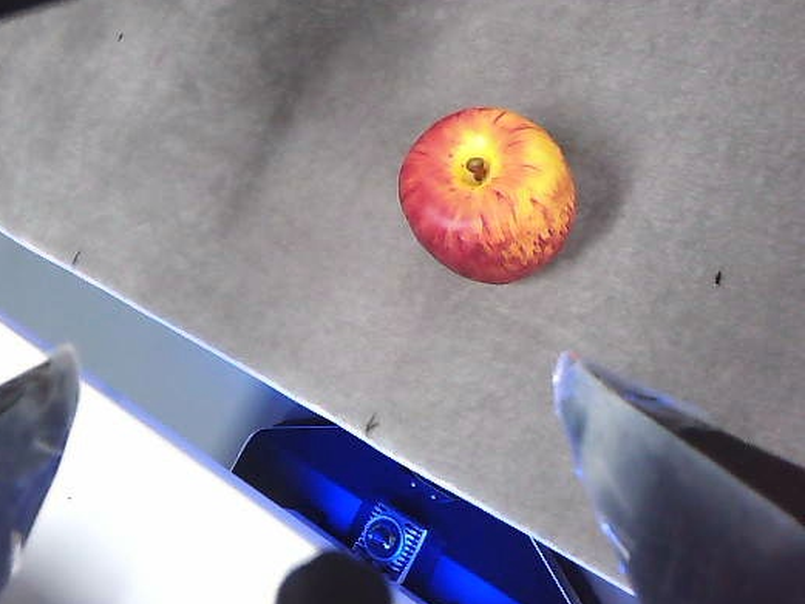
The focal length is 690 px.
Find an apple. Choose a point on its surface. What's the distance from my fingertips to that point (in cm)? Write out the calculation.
Where the fingertips would meet: at (322, 371), depth ≈ 13.4 cm
Apple: at (489, 193), depth ≈ 27.2 cm
Forward = object depth − fingertip depth = 27.2 − 13.4 = 13.8 cm
Right of the fingertips ≈ 6.5 cm
Down from the fingertips ≈ -4.3 cm
Distance = √(forward² + right² + down²) = √(13.8² + 6.5² + (-4.3)²) = 15.8 cm
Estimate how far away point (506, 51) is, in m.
0.362
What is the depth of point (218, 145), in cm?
41.7
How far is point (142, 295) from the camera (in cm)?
40.5
